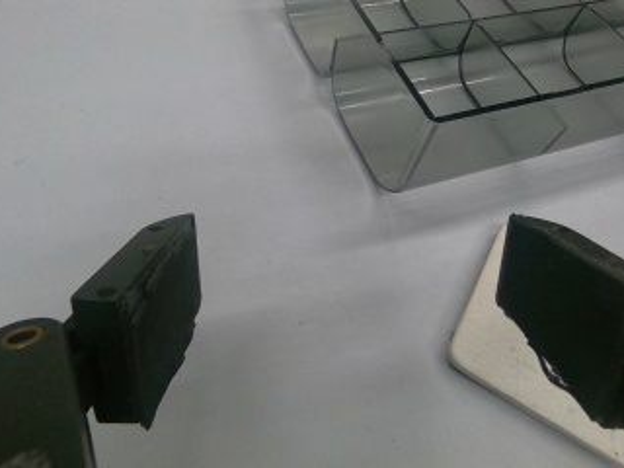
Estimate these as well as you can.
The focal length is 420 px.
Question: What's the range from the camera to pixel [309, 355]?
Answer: 124 mm

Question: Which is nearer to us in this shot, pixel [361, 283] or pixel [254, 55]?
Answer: pixel [361, 283]

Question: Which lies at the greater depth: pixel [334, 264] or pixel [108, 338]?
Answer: pixel [334, 264]

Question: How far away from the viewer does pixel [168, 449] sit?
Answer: 109 mm

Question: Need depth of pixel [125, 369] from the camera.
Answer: 63 mm

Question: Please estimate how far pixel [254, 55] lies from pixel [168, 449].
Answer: 156 mm

